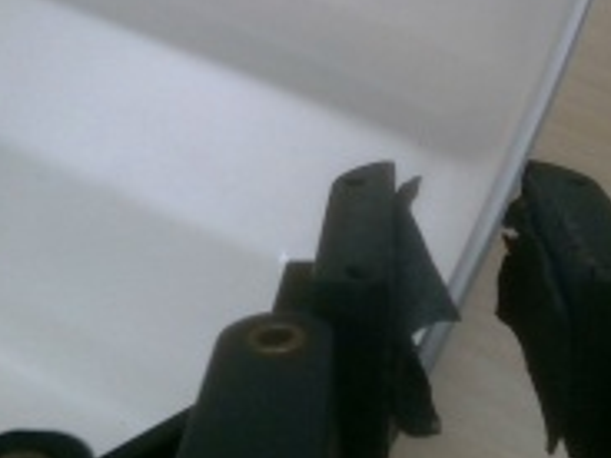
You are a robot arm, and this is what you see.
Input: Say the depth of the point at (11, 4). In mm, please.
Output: about 297 millimeters
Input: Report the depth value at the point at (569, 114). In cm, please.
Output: about 26.7 centimeters
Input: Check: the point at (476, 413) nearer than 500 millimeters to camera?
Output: yes
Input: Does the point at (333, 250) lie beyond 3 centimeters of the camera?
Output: yes
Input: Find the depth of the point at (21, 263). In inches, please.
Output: about 10.2 inches
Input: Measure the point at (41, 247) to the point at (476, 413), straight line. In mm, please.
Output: about 156 millimeters
